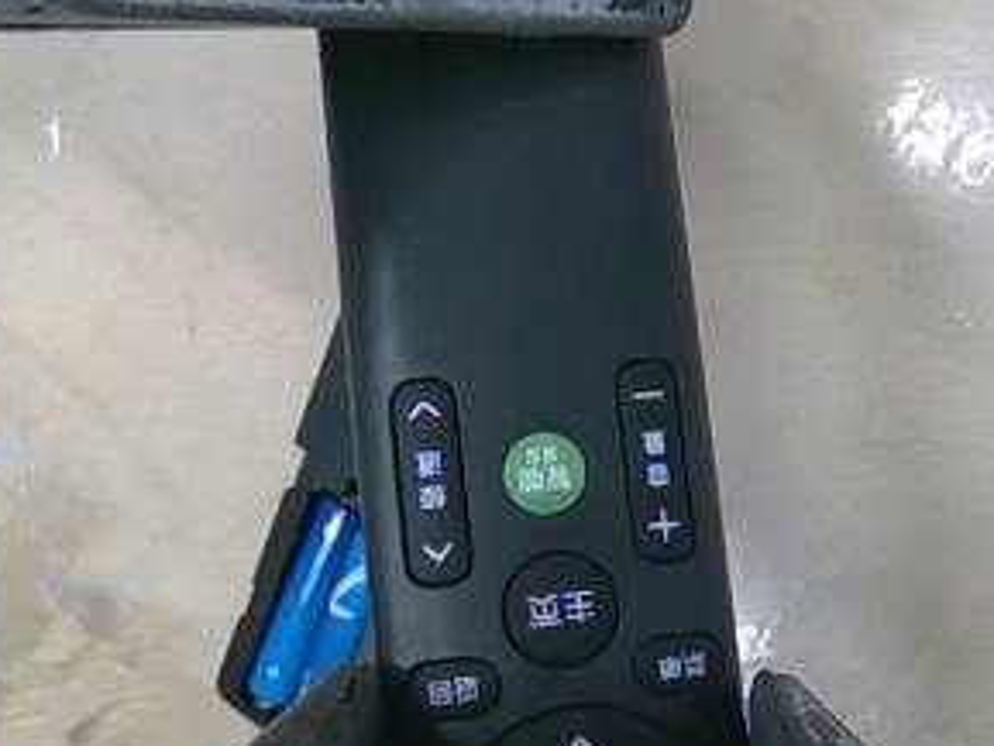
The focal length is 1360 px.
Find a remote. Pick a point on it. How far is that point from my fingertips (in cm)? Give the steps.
Where the fingertips would meet: at (571, 703), depth ≈ 14.9 cm
Remote: at (538, 469), depth ≈ 13.9 cm
Forward = object depth − fingertip depth = 13.9 − 14.9 = -1.0 cm
Right of the fingertips ≈ -0.3 cm
Down from the fingertips ≈ -2.5 cm
Straight-line distance = √(forward² + right² + down²) = √((-1.0)² + (-0.3)² + (-2.5)²) = 2.7 cm
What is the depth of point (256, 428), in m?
0.279
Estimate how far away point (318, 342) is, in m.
0.272
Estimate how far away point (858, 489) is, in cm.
23.1
